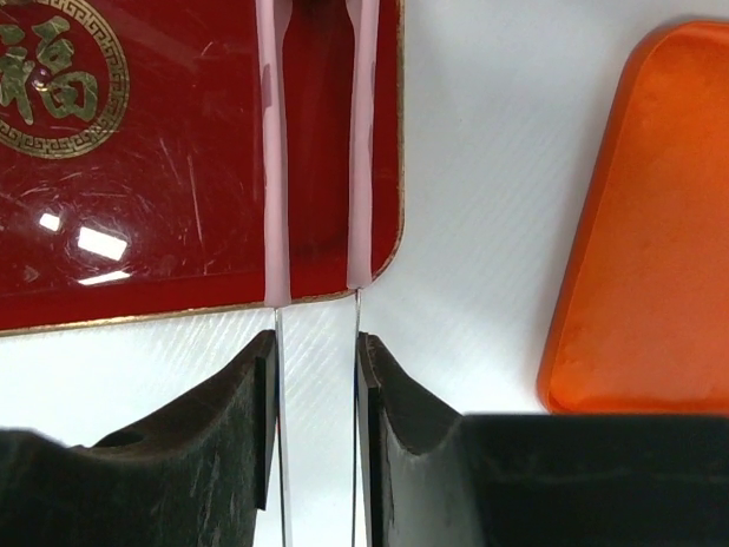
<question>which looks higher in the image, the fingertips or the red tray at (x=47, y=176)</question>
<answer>the red tray at (x=47, y=176)</answer>
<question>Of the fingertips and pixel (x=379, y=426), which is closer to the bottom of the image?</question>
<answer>pixel (x=379, y=426)</answer>
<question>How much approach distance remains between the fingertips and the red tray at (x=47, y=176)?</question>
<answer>62 mm</answer>
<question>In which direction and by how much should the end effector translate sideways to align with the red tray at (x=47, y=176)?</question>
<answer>left 98 mm</answer>
